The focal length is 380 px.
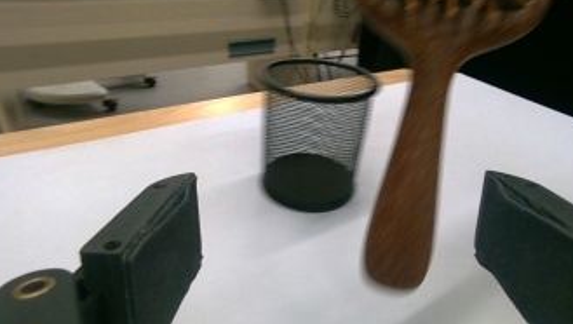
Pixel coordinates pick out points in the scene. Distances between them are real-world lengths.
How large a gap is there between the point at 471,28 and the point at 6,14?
1.37m

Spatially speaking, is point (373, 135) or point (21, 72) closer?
point (373, 135)

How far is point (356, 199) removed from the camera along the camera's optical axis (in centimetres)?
31.4

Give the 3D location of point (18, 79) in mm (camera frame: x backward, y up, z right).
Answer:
(-1221, 260, -843)

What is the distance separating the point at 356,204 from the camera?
0.31 meters

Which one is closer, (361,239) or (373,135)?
(361,239)

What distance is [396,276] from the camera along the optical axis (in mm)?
161

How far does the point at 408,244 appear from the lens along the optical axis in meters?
0.16

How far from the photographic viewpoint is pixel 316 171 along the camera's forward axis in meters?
0.28

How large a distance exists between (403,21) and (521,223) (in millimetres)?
105

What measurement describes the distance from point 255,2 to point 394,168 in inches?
57.82

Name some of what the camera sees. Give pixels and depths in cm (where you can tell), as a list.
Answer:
- brush handle (404,199): 15.8 cm
- black mesh cup (314,133)

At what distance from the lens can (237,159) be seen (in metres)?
0.36

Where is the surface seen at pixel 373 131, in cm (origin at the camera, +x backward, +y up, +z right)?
(-42.7, 3.4, 9.9)

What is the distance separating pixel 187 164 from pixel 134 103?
169.9 cm

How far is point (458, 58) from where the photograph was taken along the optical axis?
0.501 feet

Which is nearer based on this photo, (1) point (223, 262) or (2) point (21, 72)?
(1) point (223, 262)

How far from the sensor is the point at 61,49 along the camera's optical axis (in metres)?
1.24
